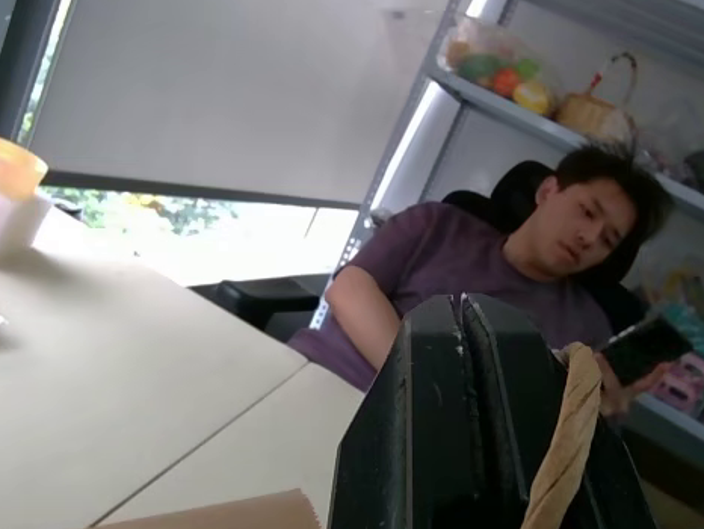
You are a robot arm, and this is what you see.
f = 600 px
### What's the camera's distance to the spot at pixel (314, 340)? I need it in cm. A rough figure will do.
Approx. 101 cm

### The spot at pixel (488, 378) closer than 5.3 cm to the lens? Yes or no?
No

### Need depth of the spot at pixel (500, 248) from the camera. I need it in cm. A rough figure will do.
Approx. 110 cm

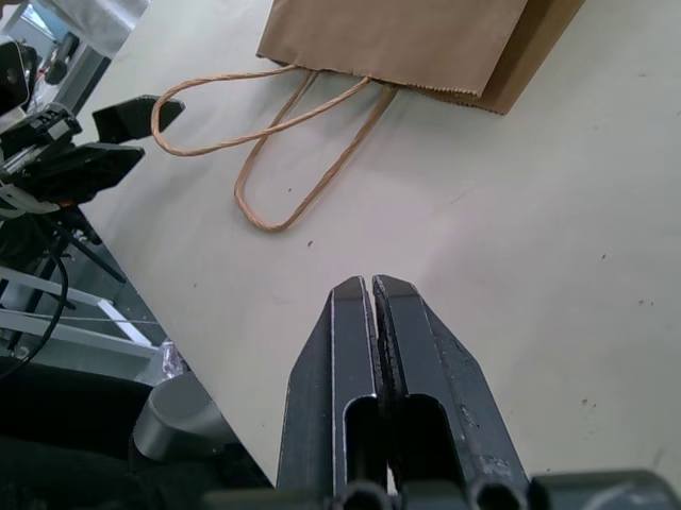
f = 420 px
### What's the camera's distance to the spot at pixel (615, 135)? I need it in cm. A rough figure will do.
Approx. 13 cm

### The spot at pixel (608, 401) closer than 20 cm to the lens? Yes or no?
Yes

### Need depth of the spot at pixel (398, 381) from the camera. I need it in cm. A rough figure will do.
Approx. 7 cm

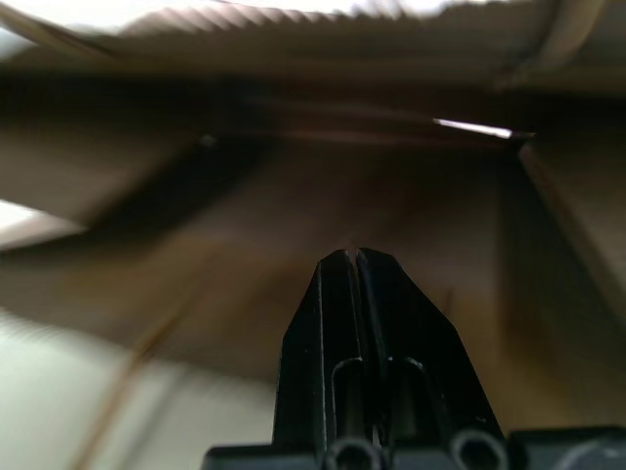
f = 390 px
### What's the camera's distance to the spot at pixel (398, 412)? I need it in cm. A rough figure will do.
Approx. 6 cm

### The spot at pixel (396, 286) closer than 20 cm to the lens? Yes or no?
Yes

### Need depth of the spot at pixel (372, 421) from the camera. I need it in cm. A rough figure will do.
Approx. 6 cm

